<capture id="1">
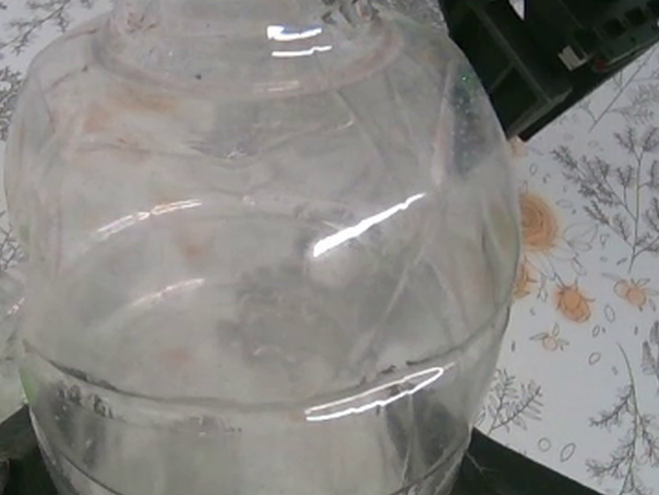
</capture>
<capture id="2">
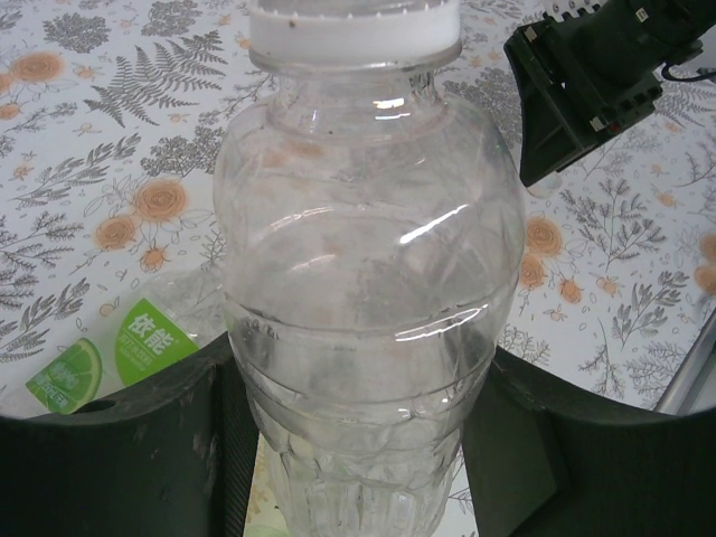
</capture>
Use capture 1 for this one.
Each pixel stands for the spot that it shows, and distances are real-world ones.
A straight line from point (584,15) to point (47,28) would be 29.4 centimeters long.
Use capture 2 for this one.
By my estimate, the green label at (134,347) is 24.0 centimeters from the camera.
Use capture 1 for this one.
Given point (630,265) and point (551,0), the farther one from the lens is point (630,265).
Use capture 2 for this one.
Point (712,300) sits 38.3 centimeters from the camera.
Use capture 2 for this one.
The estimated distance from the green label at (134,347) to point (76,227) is 14.8 centimeters.
